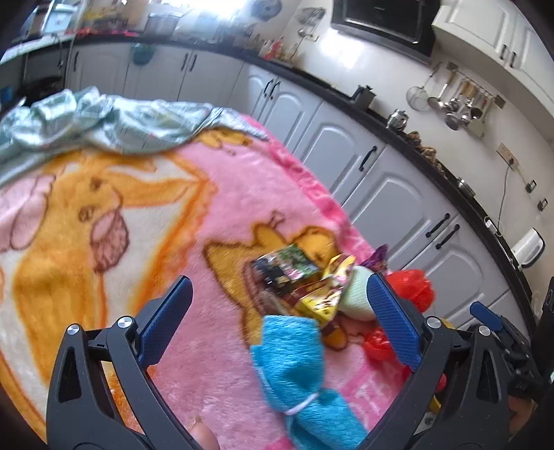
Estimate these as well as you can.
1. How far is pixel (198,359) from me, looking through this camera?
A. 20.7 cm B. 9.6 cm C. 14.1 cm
C
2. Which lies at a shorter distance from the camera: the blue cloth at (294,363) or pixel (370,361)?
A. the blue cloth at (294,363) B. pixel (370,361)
A
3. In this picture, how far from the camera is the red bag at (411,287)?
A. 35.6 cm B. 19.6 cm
B
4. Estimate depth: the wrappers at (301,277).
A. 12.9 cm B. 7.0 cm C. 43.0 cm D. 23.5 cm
D
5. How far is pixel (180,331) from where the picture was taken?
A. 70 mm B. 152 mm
B
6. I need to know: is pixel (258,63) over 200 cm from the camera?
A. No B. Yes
A
